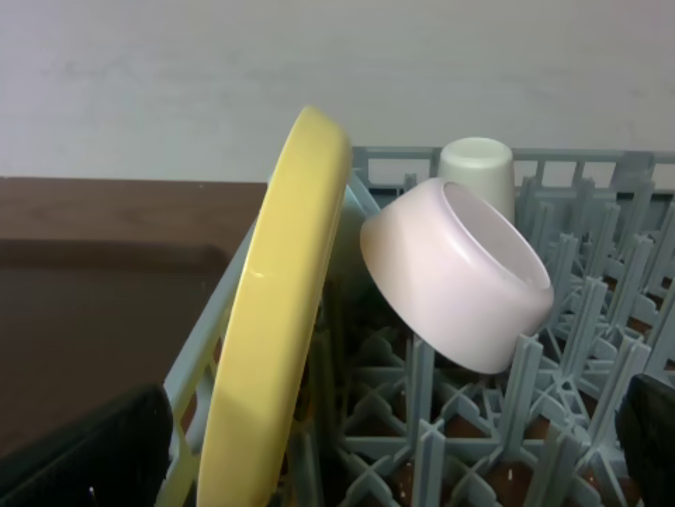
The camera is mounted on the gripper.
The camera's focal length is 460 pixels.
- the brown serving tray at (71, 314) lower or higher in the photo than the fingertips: Higher
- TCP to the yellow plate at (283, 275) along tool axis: 44 mm
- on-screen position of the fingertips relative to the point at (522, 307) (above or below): Below
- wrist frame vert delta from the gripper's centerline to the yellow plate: 11 mm up
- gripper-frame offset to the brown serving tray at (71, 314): 263 mm left / 132 mm down / 245 mm forward
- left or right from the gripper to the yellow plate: Left
